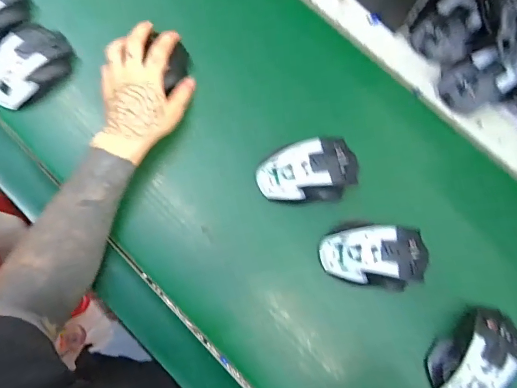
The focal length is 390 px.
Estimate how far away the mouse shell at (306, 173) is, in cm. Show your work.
Opposite edges: (255, 173), (359, 167)
Physical size ~ 12.2 cm
Size in the image = sqrt((359 - 255)**2 + (173 - 167)**2) = 104 px
Distance from the camera = focal length * physical size / size in the image = 390 * 12.2 / 104 = 45.8 cm
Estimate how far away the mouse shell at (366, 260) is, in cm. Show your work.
Opposite edges: (318, 247), (429, 262)
Physical size ~ 12.5 cm
Size in the image = sqrt((429 - 318)**2 + (262 - 247)**2) = 112 px
Distance from the camera = focal length * physical size / size in the image = 390 * 12.5 / 112 = 43.5 cm
